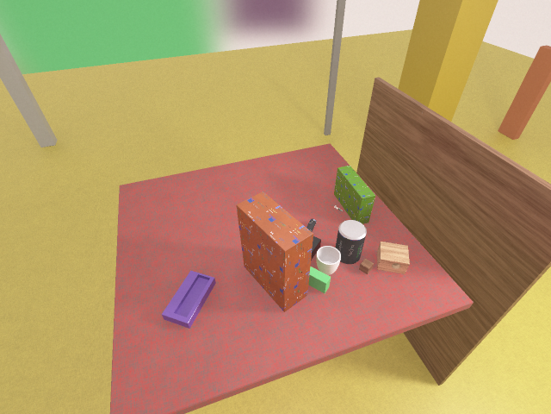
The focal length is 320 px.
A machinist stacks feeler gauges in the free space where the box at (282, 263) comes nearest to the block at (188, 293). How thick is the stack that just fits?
about 9 cm

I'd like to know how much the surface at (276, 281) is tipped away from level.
about 90°

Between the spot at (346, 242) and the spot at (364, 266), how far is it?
about 9 cm

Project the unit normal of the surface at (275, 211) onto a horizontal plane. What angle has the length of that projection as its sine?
about 0°

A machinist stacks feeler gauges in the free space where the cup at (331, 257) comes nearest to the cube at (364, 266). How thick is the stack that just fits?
about 6 cm

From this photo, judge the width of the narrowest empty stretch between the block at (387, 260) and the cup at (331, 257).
about 11 cm

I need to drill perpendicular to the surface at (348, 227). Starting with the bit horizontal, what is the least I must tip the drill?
about 90°

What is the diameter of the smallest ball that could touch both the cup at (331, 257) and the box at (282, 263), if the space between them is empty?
about 7 cm

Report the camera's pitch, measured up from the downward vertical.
about 48°

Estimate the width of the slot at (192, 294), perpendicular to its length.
about 4 cm

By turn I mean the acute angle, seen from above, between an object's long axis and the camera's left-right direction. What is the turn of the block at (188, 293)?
about 71°

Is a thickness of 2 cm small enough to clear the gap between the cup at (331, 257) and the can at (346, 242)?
no

